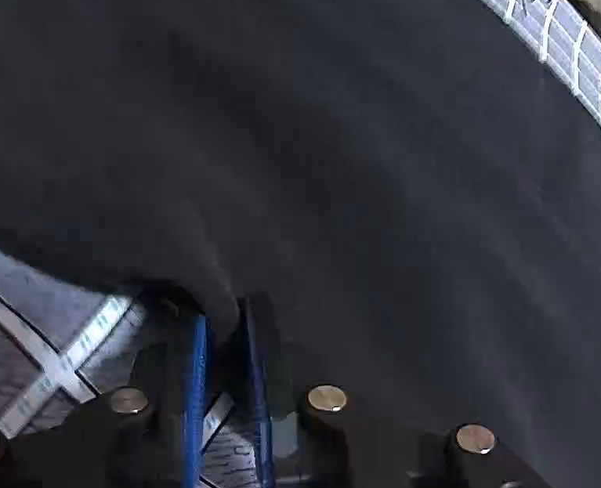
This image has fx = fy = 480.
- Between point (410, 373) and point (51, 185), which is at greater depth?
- Point (410, 373).
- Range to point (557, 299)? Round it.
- 19 centimetres.
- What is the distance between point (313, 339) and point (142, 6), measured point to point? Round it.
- 12 centimetres.
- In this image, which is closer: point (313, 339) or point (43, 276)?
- Point (43, 276).
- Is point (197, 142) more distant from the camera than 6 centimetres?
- Yes.
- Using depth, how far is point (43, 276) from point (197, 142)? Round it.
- 6 centimetres.
